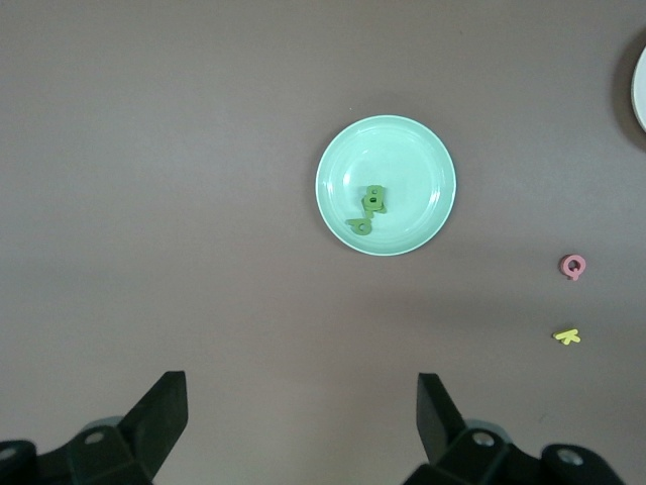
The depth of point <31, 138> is 24 inches.
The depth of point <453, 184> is 22 inches.
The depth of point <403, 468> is 25 inches.
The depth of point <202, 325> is 25 inches.
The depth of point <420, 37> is 22 inches.
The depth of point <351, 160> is 23 inches.
